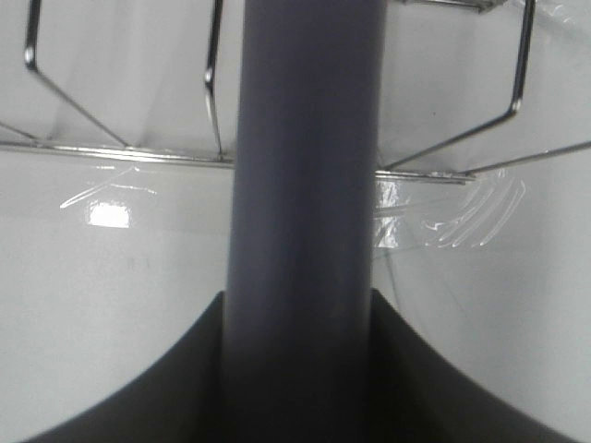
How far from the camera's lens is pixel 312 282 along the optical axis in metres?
0.09

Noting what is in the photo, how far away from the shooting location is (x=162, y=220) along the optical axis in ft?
0.69

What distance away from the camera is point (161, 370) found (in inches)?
3.11

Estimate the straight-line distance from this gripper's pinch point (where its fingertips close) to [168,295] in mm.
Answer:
108

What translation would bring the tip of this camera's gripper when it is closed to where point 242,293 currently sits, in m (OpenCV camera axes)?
(-0.011, -0.014, -0.027)

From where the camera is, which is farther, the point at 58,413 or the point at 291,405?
the point at 58,413

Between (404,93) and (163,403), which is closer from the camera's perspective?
(163,403)

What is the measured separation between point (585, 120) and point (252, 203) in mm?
208

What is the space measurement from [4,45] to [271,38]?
0.17 meters

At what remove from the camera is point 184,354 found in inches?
3.32

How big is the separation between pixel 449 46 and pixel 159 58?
0.14 m

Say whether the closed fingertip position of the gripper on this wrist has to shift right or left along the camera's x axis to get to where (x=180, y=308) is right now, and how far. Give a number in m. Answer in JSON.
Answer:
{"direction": "left", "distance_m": 0.053}

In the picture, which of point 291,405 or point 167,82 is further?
point 167,82

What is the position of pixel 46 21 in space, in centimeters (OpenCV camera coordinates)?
(-10.9, -8.1, 20.4)

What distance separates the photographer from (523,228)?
22.7 cm

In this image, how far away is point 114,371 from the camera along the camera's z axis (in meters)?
0.21

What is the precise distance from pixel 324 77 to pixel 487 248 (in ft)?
0.54

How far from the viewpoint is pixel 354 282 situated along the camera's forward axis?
9.4 centimetres

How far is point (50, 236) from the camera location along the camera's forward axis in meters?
0.21

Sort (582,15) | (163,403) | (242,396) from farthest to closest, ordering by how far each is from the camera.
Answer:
(582,15) > (242,396) > (163,403)

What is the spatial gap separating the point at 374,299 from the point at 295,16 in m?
0.07

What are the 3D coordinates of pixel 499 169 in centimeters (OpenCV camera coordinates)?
(9.9, -1.8, 22.5)

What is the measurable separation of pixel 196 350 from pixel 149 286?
0.13 m

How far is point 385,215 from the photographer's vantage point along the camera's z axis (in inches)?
8.68

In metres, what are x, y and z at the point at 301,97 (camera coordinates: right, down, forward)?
(0.001, -0.021, 0.092)

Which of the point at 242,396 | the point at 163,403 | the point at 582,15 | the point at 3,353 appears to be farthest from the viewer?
the point at 582,15

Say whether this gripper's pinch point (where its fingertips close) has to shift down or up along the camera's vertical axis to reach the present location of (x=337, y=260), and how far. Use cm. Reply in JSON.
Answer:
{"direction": "up", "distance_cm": 2.0}
